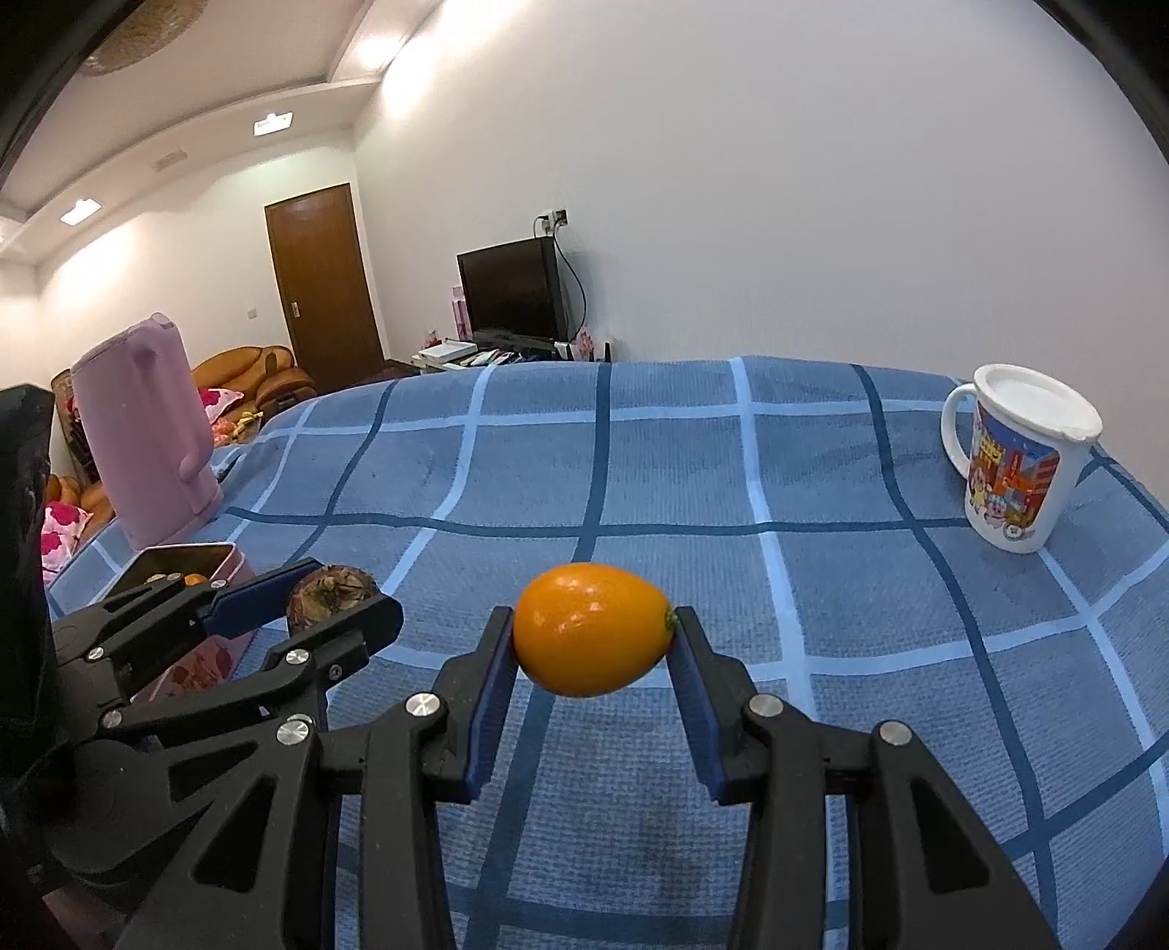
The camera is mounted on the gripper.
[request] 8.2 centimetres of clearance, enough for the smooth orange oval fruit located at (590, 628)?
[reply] Yes.
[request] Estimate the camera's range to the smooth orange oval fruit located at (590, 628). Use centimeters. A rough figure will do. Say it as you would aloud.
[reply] Ten centimetres.
